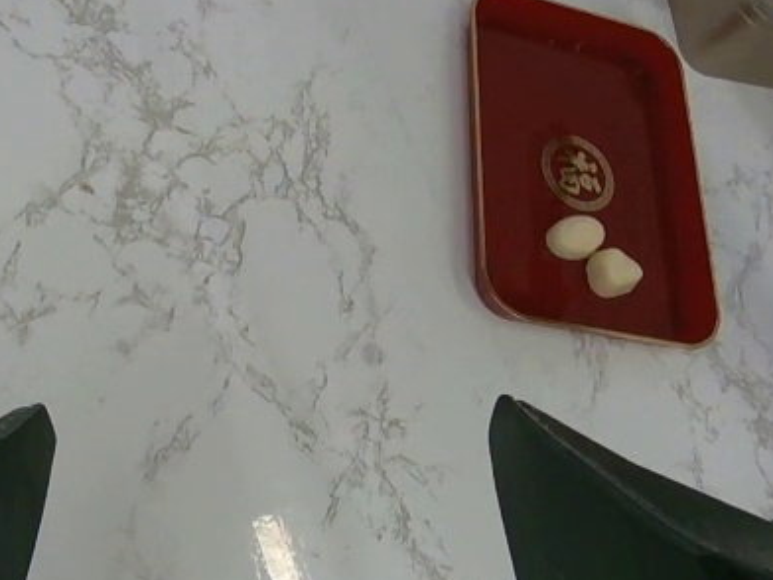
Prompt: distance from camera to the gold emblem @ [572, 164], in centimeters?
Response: Its depth is about 50.5 cm.

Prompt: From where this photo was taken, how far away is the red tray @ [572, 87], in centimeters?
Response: That's 53.1 cm.

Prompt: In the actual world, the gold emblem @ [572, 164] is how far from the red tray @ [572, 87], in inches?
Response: Around 2.6 in, point to point.

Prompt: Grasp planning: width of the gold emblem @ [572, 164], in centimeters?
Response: Roughly 5.6 cm.

